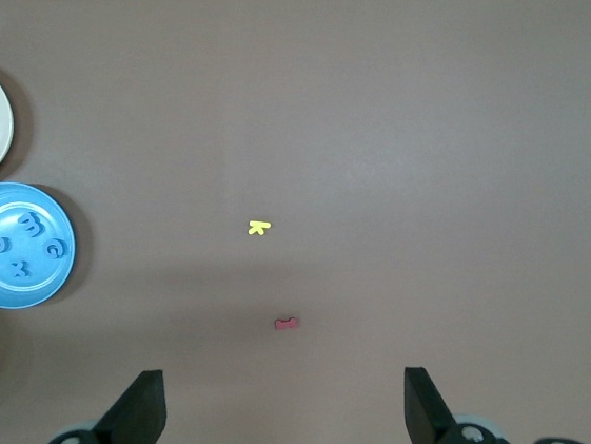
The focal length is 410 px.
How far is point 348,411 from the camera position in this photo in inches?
26.43

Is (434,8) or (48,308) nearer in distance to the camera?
(434,8)

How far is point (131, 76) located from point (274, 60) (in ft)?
0.75

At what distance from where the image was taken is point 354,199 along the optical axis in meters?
0.65

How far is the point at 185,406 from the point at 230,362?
107mm

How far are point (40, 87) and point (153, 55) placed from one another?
0.19 m

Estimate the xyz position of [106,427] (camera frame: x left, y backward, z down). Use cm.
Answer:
(5.3, -11.5, 5.8)

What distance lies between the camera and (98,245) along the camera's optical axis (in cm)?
67.1

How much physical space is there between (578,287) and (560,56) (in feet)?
1.23

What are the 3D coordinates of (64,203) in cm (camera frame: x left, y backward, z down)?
(37.2, -66.9, -3.1)

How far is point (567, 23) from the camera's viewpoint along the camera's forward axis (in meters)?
0.63

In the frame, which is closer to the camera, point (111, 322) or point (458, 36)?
point (458, 36)

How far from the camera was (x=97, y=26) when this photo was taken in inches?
25.74

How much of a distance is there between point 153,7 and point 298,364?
0.62 m

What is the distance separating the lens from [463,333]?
0.66 m

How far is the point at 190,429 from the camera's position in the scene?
0.68 m

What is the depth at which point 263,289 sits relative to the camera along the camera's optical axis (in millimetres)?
665

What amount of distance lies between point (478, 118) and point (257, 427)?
2.044ft

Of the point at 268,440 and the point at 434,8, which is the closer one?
the point at 434,8

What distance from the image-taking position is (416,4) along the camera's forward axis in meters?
0.64

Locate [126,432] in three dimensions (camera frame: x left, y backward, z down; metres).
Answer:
(0.049, -0.120, 0.062)
